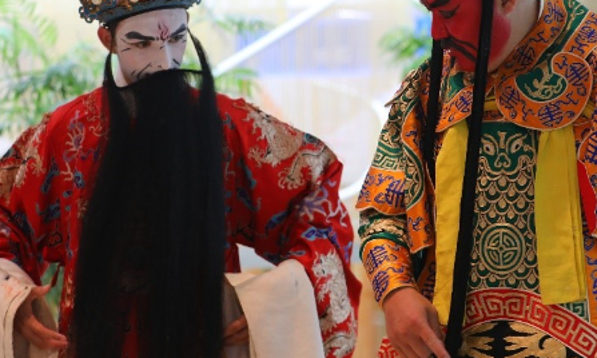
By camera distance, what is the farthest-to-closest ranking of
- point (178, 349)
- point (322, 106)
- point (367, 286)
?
point (322, 106) > point (367, 286) > point (178, 349)

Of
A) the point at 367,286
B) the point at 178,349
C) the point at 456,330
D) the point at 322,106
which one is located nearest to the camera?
the point at 456,330

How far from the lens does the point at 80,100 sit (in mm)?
2148

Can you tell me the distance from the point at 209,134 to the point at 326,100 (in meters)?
4.17

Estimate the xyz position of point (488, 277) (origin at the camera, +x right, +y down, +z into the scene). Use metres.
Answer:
(0.27, 0.14, 1.61)

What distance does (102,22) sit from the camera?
83.0 inches

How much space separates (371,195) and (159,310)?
45cm

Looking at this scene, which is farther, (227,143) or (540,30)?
(227,143)

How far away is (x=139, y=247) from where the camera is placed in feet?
6.51

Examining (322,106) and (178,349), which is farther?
(322,106)

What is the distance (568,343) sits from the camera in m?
1.56

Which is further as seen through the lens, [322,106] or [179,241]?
[322,106]

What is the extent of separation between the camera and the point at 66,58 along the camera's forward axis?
5.13 metres

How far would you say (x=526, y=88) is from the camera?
5.29 feet

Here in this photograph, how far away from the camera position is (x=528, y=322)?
1575 millimetres

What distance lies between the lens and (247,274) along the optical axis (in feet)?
6.57

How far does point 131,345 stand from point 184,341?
11cm

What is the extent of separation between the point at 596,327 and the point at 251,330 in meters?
0.62

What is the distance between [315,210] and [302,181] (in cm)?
6

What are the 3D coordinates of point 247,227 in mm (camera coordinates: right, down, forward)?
(-94, 90, 2133)

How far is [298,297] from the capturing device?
1972mm

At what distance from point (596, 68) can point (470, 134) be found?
20cm

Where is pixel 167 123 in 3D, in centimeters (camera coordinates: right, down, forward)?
(-23, -10, 202)
